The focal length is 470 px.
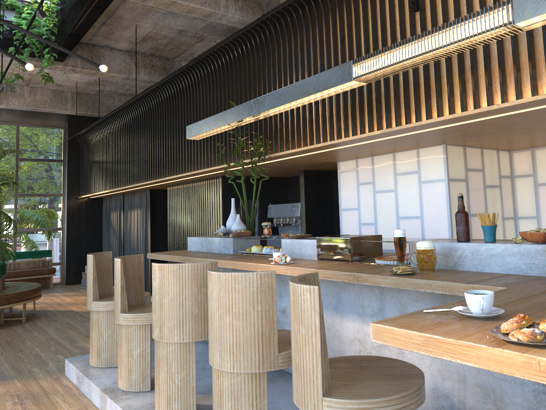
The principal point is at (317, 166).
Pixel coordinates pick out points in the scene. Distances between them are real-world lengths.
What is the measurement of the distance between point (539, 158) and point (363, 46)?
2452 millimetres

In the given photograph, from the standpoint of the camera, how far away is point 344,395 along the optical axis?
175cm

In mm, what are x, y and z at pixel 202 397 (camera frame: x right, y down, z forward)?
(-804, 1614, 3314)

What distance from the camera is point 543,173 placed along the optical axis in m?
5.14

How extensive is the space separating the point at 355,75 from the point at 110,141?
7.86m

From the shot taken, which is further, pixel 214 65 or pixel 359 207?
pixel 214 65

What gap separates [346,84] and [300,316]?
6.45ft

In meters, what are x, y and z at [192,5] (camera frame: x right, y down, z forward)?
(-1.53, -1.96, 5.74)

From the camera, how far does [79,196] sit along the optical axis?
1139 centimetres

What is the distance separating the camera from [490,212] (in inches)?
198

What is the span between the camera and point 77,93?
11.0 m

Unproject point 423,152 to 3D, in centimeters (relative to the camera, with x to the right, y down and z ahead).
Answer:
(108, -15, 484)

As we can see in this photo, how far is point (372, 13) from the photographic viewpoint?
4033mm

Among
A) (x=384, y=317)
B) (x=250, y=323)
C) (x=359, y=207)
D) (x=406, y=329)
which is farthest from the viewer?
(x=359, y=207)

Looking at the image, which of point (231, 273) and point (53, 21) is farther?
point (53, 21)

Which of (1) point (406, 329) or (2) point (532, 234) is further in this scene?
(2) point (532, 234)

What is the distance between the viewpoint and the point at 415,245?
285cm

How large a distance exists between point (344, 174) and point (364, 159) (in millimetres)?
381

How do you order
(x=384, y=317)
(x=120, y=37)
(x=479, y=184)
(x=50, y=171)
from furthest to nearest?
(x=50, y=171)
(x=120, y=37)
(x=479, y=184)
(x=384, y=317)

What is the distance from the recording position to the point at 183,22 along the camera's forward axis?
7.35 meters

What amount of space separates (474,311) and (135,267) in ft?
10.6

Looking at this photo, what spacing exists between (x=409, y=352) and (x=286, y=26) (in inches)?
136

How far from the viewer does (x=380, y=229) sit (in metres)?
5.26
